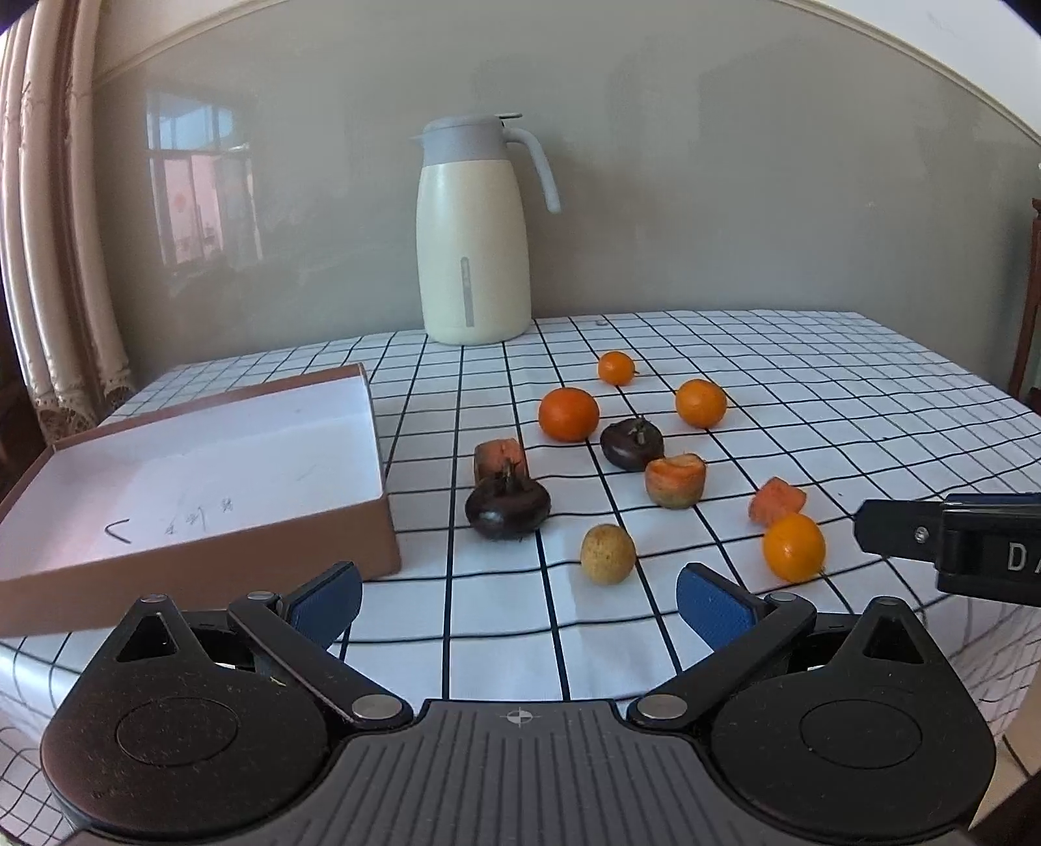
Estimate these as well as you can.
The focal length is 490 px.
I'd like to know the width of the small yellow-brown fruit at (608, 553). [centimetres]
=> 2.6 centimetres
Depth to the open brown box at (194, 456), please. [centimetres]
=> 34.8 centimetres
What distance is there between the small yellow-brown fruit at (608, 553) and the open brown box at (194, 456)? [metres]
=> 0.346 metres
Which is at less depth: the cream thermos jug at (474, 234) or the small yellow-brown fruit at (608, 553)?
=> the small yellow-brown fruit
